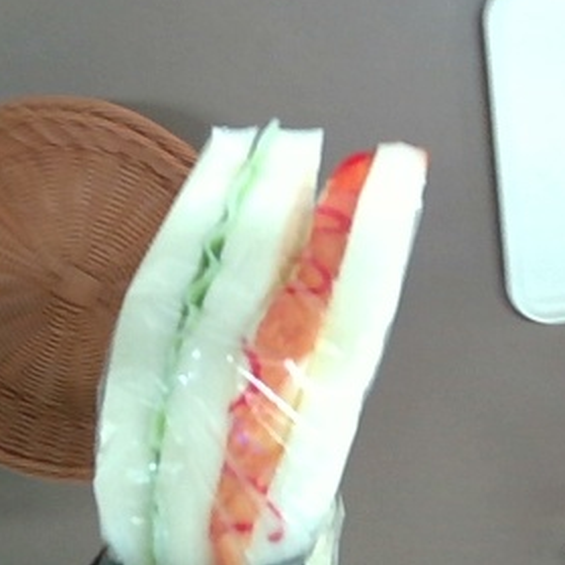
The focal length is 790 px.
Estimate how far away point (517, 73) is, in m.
0.588
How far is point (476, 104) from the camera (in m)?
0.595
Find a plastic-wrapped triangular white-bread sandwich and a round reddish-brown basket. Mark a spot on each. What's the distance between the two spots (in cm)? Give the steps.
Plastic-wrapped triangular white-bread sandwich: pixel (264, 296), depth ~ 13.9 cm
Round reddish-brown basket: pixel (21, 223), depth ~ 61.6 cm
Offset across the image ~ 22.2 cm
Depth offset = 61.6 - 13.9 = 47.7 cm
Straight-line distance = sqrt(offset across the image**2 + depth offset**2) = sqrt(22.2**2 + 47.7**2) = 52.6 cm
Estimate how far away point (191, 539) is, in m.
0.123
